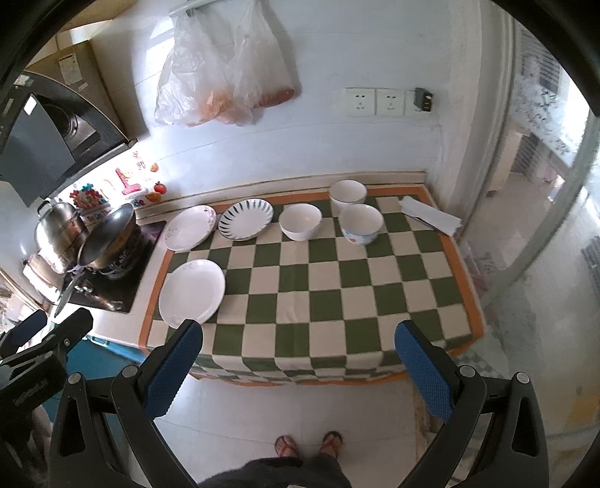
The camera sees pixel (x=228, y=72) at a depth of 384 mm.
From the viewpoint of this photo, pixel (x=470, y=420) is 42 mm away.
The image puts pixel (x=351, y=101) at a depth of 539 mm.
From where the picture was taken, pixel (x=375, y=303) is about 514 mm away.
